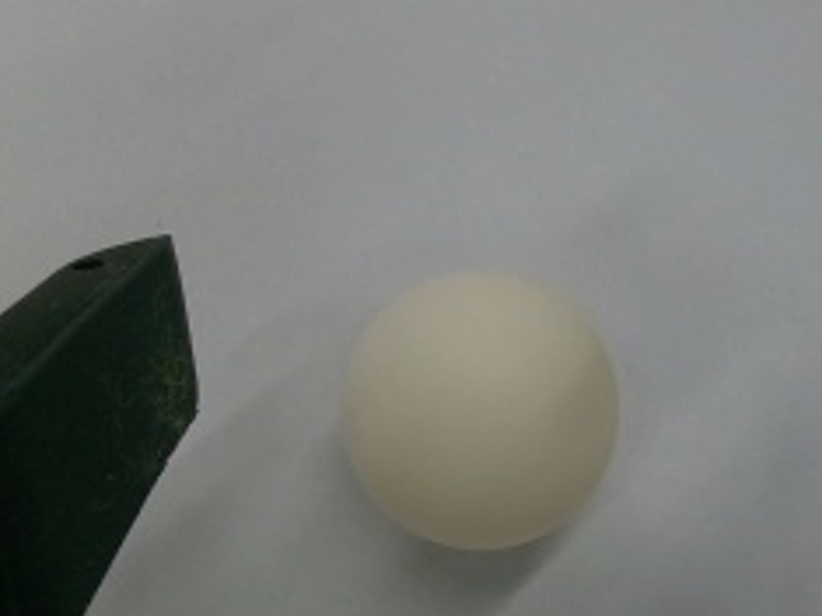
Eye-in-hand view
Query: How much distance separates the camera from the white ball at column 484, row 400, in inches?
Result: about 3.7 in
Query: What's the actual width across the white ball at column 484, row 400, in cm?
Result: about 3.6 cm
